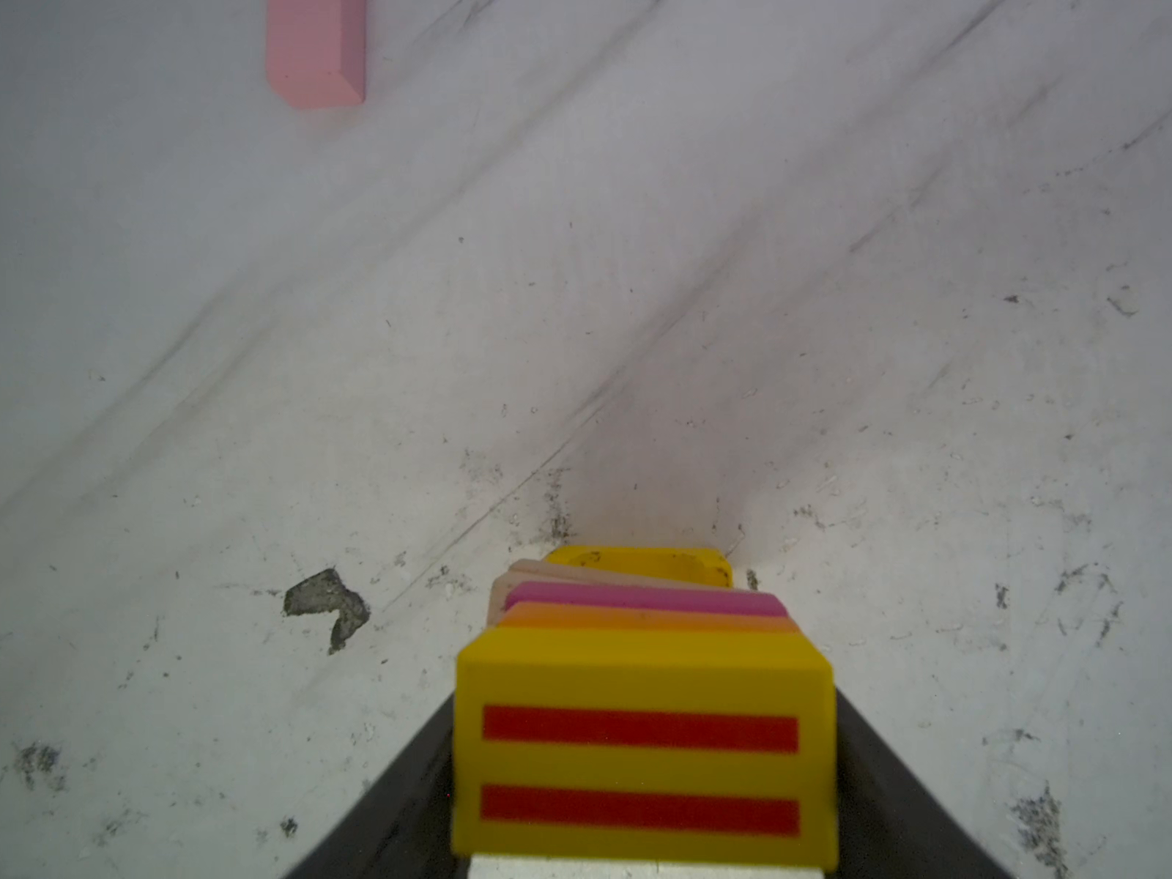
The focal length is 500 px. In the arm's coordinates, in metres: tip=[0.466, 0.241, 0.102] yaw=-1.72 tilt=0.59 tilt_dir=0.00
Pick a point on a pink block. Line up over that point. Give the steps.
Pink block: pixel (316, 31)
Going straight down, the gripper lands at: (631, 707)
Gap right in the picture ≈ -0.120 m
Gap up in the picture ≈ 0.195 m
Picture right, in the arm's axes = (cos(yaw), sin(yaw)) = (cos(-1.72), sin(-1.72)) = (-0.149, -0.989)
Picture up, in the arm's axes = (-sin(yaw), cos(yaw)) = (0.989, -0.149)
Move = gap right × picture right + gap up × picture up = -0.120 × (-0.149, -0.989) + 0.195 × (0.989, -0.149) = (0.211, 0.090) m
New position = tip + move = (0.466, 0.241) + (0.211, 0.090) = (0.677, 0.331) m
Length of the move = √(0.211² + 0.090²) = 0.229 m
Lined up before the move (within 0.02 m)? 0.229 ≥ 0.02, so no
